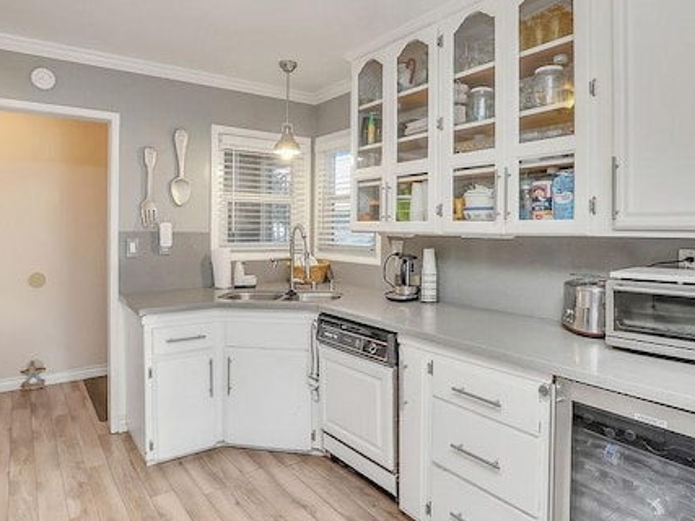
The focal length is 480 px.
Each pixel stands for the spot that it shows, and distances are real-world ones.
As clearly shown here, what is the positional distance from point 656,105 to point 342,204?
2305 millimetres

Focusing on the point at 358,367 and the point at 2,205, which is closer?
the point at 358,367

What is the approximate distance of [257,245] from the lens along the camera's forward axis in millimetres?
3615

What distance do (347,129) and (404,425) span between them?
2.16m

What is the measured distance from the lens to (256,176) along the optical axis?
3.63 meters

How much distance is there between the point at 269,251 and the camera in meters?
3.66

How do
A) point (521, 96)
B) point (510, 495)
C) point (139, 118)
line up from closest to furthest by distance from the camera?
point (510, 495) < point (521, 96) < point (139, 118)

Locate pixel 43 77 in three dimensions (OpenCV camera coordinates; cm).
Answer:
(-179, -108, 275)

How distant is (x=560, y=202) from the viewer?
190 cm

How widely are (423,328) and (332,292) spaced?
119 centimetres

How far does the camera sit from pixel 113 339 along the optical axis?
10.0ft

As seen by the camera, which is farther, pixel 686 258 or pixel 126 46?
pixel 126 46

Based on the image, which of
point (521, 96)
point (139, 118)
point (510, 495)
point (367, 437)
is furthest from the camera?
point (139, 118)

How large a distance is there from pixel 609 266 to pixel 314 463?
71.9 inches

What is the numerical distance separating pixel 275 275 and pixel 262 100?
1346mm

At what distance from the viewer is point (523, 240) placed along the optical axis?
7.79 ft

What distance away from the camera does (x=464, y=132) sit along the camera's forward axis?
2284 millimetres

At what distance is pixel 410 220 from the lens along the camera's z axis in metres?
2.57

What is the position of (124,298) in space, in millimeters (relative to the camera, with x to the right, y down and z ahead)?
(-1378, 232, 2946)

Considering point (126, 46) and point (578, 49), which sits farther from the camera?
point (126, 46)

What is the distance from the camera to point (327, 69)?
3191 mm

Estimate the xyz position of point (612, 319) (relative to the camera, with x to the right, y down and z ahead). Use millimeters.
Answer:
(943, 208, 1722)

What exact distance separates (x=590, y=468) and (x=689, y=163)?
102 cm
